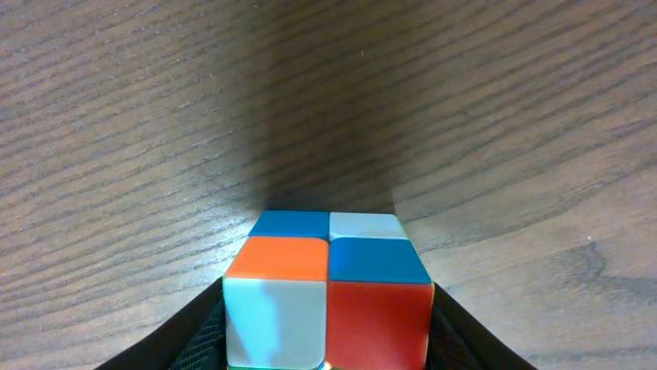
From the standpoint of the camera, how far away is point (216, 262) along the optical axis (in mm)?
131

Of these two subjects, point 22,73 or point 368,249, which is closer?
point 368,249

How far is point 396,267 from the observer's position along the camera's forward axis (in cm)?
7.9

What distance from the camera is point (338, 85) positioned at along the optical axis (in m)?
0.114

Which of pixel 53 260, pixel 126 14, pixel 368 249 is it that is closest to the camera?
pixel 368 249

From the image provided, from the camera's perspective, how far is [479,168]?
0.391ft

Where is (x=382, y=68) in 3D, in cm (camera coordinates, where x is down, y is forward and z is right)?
(-3.9, 11.2, 1.9)

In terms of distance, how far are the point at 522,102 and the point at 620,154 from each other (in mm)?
41

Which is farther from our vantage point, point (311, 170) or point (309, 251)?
point (311, 170)

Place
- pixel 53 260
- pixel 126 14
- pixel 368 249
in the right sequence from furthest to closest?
pixel 53 260
pixel 126 14
pixel 368 249

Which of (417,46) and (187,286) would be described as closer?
(417,46)

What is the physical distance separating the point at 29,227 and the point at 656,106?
9.20 inches

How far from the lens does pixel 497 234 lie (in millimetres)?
125

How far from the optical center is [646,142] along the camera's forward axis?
0.116 metres

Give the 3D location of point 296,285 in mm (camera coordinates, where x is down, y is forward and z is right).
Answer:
(23, 75, -7)

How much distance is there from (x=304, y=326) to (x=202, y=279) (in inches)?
2.83

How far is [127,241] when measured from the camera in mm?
130

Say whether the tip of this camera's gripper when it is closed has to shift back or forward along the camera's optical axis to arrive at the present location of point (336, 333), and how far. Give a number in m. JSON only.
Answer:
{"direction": "back", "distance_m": 0.019}

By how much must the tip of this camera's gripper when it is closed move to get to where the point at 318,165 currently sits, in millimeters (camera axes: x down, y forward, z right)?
(-41, 26, -2)

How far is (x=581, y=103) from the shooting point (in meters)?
0.113

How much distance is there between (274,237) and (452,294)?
0.078m

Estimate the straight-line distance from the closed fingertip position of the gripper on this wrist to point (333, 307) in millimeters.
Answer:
21

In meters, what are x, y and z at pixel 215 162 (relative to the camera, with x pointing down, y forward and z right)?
(-0.008, 0.121, -0.040)

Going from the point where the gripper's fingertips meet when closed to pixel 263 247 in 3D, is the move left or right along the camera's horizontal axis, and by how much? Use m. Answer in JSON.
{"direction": "left", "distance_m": 0.017}

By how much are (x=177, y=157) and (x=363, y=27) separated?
0.262 ft

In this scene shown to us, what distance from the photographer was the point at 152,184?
4.88 inches

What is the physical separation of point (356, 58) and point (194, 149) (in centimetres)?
6.6
